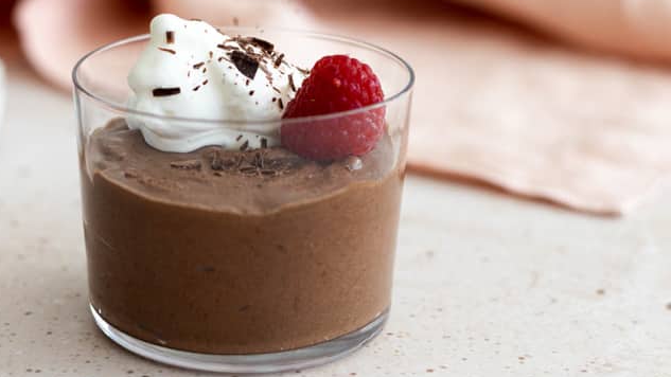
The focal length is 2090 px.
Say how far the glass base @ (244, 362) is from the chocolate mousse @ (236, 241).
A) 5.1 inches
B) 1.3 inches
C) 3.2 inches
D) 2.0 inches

B)

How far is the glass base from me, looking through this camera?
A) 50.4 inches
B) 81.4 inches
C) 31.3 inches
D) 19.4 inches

D)

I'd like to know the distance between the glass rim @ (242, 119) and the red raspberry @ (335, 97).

1.0 inches

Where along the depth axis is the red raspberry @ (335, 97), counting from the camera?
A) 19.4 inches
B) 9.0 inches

A)

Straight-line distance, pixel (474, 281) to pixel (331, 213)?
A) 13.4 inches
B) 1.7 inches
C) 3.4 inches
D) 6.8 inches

C)

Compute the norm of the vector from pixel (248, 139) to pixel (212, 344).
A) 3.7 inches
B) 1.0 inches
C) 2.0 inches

C)

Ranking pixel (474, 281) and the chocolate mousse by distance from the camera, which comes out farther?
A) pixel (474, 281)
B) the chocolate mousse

A)

